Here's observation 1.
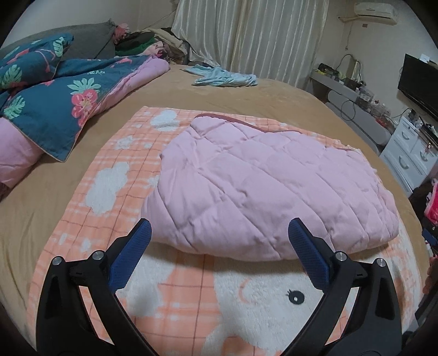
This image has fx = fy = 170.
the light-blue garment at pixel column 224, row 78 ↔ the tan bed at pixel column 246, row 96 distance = 9 inches
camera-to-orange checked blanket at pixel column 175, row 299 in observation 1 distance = 6 inches
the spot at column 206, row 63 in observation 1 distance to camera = 79 inches
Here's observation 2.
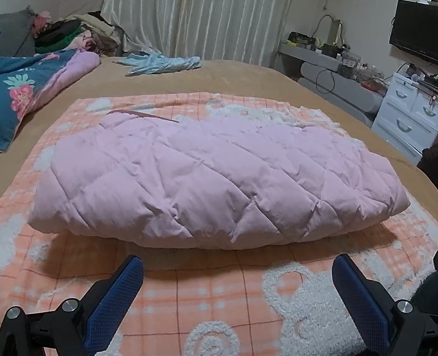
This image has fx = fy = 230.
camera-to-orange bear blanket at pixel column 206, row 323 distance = 9 inches
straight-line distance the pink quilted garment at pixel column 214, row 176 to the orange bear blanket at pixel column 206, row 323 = 7 inches
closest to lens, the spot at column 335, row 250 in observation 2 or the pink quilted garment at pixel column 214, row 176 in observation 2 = the pink quilted garment at pixel column 214, row 176 in observation 2
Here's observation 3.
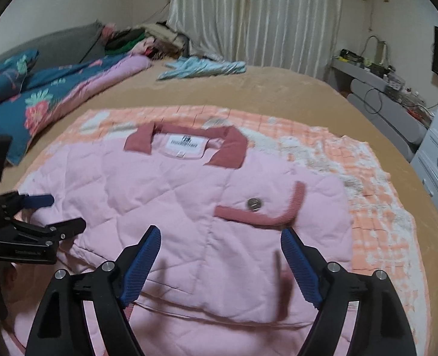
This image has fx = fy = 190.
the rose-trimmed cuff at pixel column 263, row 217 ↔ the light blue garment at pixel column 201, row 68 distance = 36 inches
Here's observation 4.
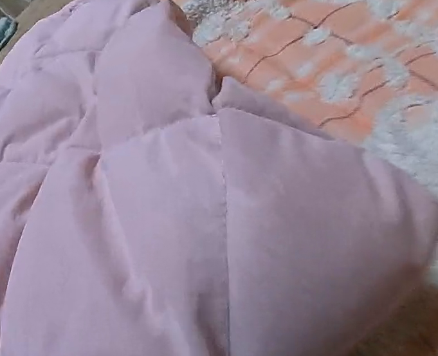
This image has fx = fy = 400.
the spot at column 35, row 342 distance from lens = 3 inches
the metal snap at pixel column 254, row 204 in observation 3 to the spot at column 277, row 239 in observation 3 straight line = 2 inches
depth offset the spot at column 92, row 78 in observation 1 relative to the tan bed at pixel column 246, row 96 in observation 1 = -16 inches
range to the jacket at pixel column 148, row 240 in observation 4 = 3 inches
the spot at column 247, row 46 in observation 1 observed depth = 78 inches
